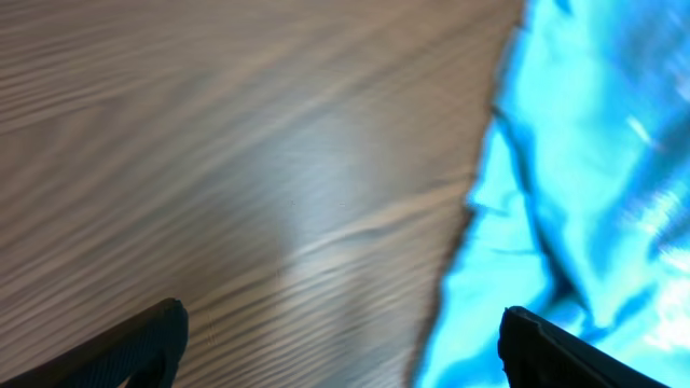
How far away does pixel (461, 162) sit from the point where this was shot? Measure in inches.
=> 9.2 inches
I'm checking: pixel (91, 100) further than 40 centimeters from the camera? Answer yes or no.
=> No
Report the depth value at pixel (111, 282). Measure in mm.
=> 180 millimeters
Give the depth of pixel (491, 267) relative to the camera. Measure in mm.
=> 227 millimeters
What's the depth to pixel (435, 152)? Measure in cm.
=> 23.0 centimeters
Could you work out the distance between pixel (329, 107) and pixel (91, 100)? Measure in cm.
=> 13.2 centimeters
